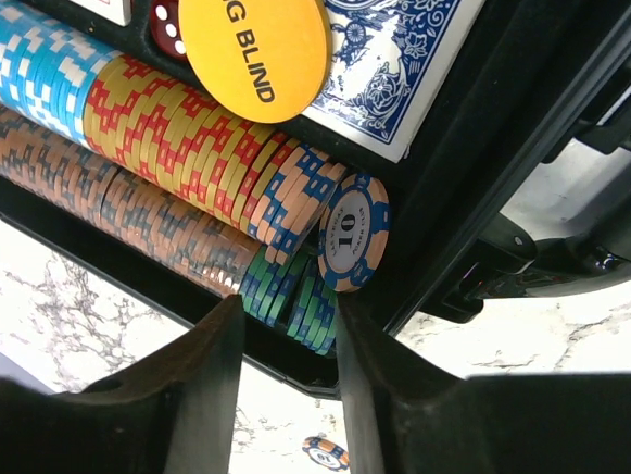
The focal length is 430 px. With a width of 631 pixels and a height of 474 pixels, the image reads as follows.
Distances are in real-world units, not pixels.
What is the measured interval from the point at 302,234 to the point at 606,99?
8.5 cm

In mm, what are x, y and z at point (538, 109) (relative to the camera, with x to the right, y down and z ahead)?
(44, -25, 85)

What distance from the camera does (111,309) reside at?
1.145ft

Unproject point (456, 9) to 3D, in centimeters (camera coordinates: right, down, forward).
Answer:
(3.2, -5.2, 9.8)

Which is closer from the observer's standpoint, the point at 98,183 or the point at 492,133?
the point at 492,133

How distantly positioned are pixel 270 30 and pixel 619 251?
0.378ft

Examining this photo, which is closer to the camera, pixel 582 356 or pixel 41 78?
pixel 41 78

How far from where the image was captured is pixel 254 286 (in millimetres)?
166

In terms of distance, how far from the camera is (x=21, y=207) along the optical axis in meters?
0.207

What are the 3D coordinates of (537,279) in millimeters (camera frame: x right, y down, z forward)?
(66, 13, 127)

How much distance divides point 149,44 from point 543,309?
0.178 m

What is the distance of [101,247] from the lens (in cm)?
20.5

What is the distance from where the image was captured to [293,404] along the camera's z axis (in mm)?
320

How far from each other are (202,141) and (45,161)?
8.7cm

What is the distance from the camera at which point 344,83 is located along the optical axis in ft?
0.390

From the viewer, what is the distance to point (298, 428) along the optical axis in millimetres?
344

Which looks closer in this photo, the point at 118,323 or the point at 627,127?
the point at 627,127

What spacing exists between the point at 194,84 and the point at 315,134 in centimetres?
4.5

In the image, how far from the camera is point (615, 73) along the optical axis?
75 mm

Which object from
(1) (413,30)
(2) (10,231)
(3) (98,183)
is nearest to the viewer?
(1) (413,30)

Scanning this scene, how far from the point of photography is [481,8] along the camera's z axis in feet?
0.317

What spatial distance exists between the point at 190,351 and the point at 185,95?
0.290 feet

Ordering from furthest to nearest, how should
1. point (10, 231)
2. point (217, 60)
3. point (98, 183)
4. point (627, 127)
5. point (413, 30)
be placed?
point (10, 231)
point (98, 183)
point (217, 60)
point (413, 30)
point (627, 127)
